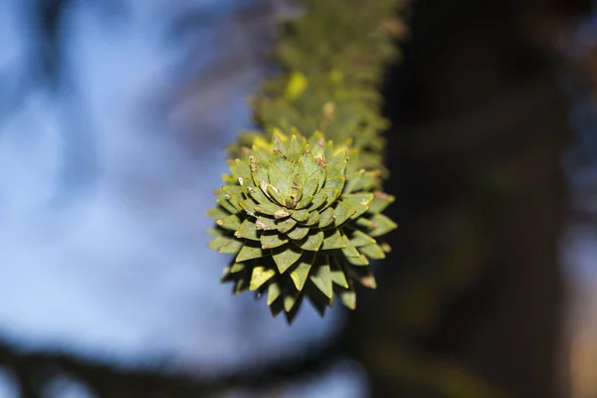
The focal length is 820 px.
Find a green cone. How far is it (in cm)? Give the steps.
Position in the image: (300, 221)
Edges: (263, 139), (330, 304)
Span in pixels = √((330 - 263)² + (304 - 139)²) = 178 px
Physical span ≈ 7.1 cm
Distance = focal length · physical span / span in pixels = 820 · 7.1 / 178 = 32.7 cm
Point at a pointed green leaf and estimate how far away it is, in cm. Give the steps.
Position in the image: (322, 277)
Edges: (320, 258), (327, 297)
Span in pixels = √((327 - 320)² + (297 - 258)²) = 40 px
Physical span ≈ 1.6 cm
Distance = focal length · physical span / span in pixels = 820 · 1.6 / 40 = 32.8 cm
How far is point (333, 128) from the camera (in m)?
0.410
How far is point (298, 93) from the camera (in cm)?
43.2
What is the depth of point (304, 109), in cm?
42.8
